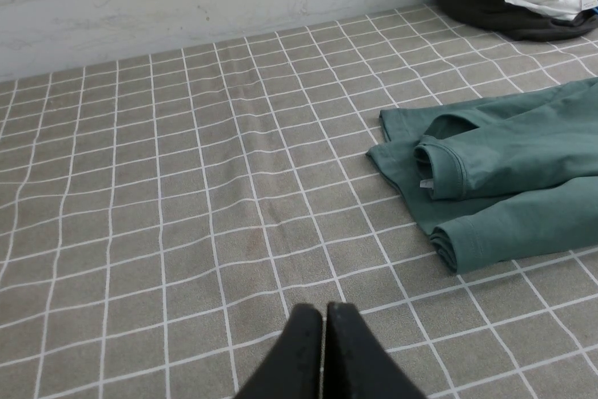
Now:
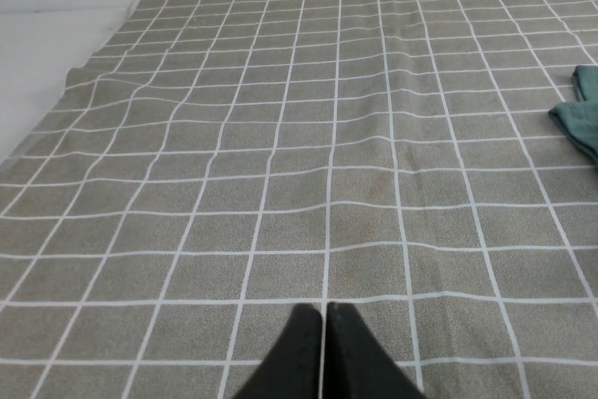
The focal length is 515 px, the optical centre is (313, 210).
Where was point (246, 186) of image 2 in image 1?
[146, 265]
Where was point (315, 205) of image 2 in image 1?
[207, 270]
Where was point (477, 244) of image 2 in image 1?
[330, 275]
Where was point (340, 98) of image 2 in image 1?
[206, 165]
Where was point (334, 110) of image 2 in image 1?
[203, 178]
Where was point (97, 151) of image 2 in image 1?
[0, 259]
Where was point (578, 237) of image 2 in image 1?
[395, 255]
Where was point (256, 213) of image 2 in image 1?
[161, 287]
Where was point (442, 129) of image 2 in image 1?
[292, 182]
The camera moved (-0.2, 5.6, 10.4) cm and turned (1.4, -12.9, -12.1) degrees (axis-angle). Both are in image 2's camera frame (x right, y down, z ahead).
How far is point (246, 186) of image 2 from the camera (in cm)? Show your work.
In image 1: (146, 265)
Lens distortion: small
Corrected for the turn = (146, 265) rotated by (-1.4, 12.9, 12.1) degrees = (258, 252)
Parallax in y = 252 - 186 = 66 px
Pixels from centre = 252 - 210 = 42 px
Depth = (focal length * move down - pixels from centre * move ahead) / parallax = (515 * 5.6 - 42 * 10.4) / 66 = (2884 - 436.8) / 66 = 2447.2 / 66 = 37.1 cm
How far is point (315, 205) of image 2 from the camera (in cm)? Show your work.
In image 1: (207, 270)
Lens distortion: small
Corrected for the turn = (207, 270) rotated by (-1.4, 12.9, 12.1) degrees = (312, 270)
Parallax in y = 270 - 205 = 65 px
Pixels from centre = 270 - 210 = 60 px
Depth = (focal length * move down - pixels from centre * move ahead) / parallax = (515 * 5.6 - 60 * 10.4) / 65 = (2884 - 624) / 65 = 2260 / 65 = 34.8 cm
